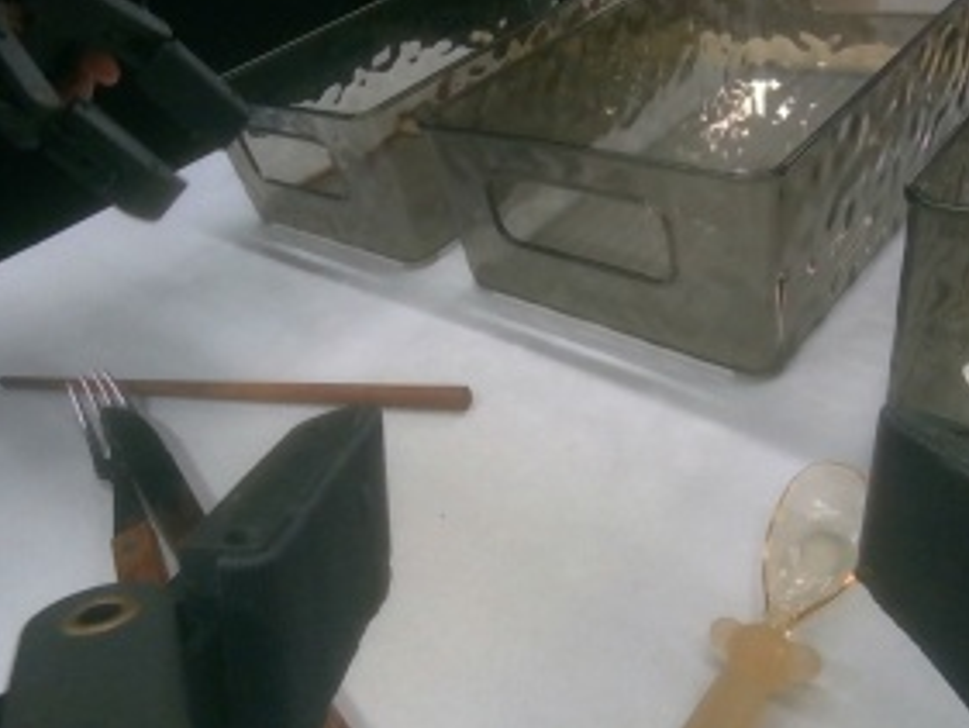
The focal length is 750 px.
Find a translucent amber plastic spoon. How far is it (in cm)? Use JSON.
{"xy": [808, 560], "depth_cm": 20.3}
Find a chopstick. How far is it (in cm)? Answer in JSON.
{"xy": [398, 395], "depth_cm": 28.7}
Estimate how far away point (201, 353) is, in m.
0.344
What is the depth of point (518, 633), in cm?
20.5
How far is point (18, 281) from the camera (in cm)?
44.3
